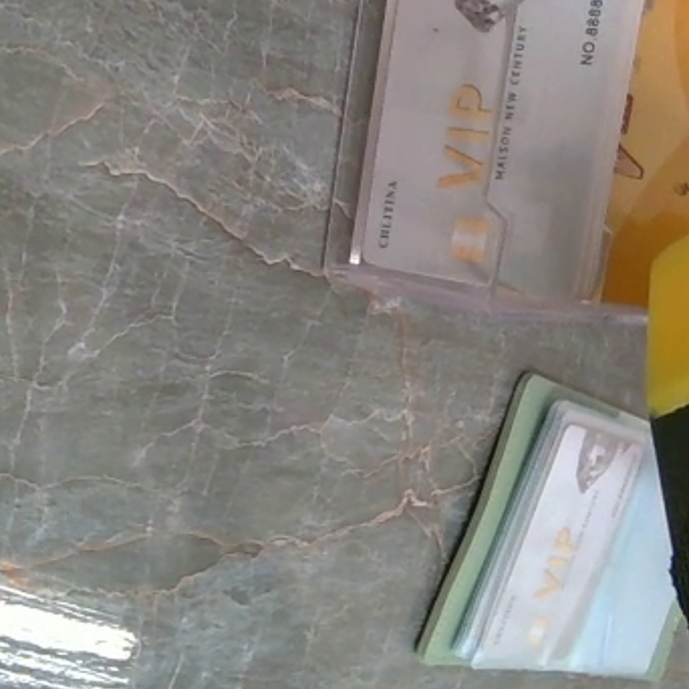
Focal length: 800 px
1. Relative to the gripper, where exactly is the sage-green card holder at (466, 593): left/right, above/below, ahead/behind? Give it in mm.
Right: 61 mm, down: 155 mm, forward: 122 mm.
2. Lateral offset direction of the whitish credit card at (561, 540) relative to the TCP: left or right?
Right.
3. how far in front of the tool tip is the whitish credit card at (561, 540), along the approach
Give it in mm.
139 mm.
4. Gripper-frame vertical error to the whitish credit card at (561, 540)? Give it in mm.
Down: 148 mm.
